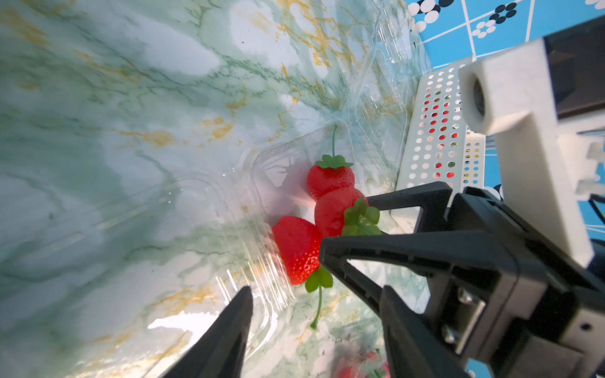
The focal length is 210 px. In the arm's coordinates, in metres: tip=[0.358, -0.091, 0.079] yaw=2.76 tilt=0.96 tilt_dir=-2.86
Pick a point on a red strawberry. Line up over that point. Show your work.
Red strawberry: pixel (339, 200)
Where the gripper would land: (238, 264)
Error right in the image: about 0.040 m
Error up in the image: about 0.039 m
Image right, in the arm's axes = (cos(yaw), sin(yaw)) = (cos(2.76), sin(2.76)) = (-0.928, 0.372)
Image up, in the arm's axes = (-sin(yaw), cos(yaw)) = (-0.372, -0.928)
Move = error right * image right + error up * image up = 0.040 * (-0.928, 0.372) + 0.039 * (-0.372, -0.928) = (-0.052, -0.021) m
Target = tip + move = (0.358, -0.091) + (-0.052, -0.021) = (0.306, -0.112) m
Length of the move = sqrt((-0.052)^2 + (-0.021)^2) = 0.056 m
Lined up to begin with (within 0.02 m)? 0.056 >= 0.02, so no
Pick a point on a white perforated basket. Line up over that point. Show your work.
White perforated basket: pixel (444, 152)
Where the gripper would land: (238, 264)
Error right in the image: about 0.272 m
Error up in the image: about 0.094 m
Image right, in the arm's axes = (cos(yaw), sin(yaw)) = (cos(2.76), sin(2.76)) = (-0.928, 0.372)
Image up, in the arm's axes = (-sin(yaw), cos(yaw)) = (-0.372, -0.928)
Move = error right * image right + error up * image up = 0.272 * (-0.928, 0.372) + 0.094 * (-0.372, -0.928) = (-0.287, 0.014) m
Target = tip + move = (0.358, -0.091) + (-0.287, 0.014) = (0.071, -0.077) m
Length of the move = sqrt((-0.287)^2 + 0.014^2) = 0.287 m
Lined up to begin with (within 0.02 m)? 0.287 >= 0.02, so no
